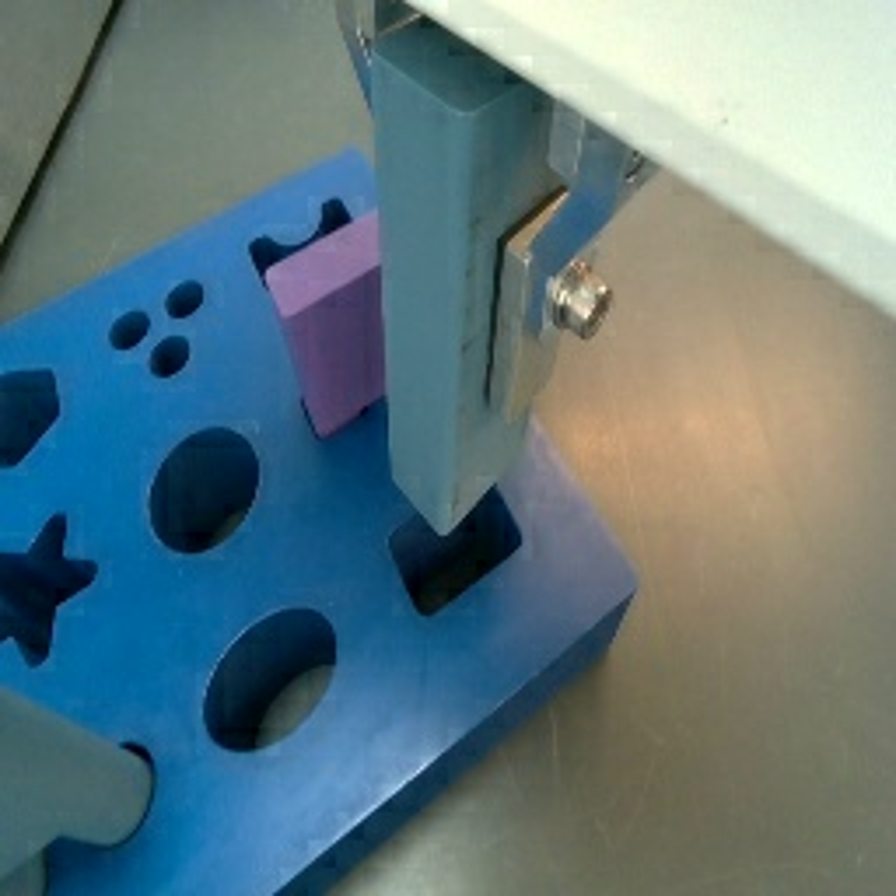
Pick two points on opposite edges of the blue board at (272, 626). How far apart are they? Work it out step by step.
Physical size ~ 23.2 cm
Edge pixels: (63, 303), (399, 820)
Apparent size = sqrt((399 - 63)**2 + (820 - 303)**2) = 617 px
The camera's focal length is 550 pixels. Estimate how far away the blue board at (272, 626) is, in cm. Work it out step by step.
Depth = focal length * physical size / apparent size = 550 * 23.2 / 617 = 20.7 cm
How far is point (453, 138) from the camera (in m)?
0.10
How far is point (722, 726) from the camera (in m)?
0.21
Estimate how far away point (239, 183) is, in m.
0.37
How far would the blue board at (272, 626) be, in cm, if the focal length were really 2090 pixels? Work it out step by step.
Depth = focal length * physical size / apparent size = 2090 * 23.2 / 617 = 78.6 cm
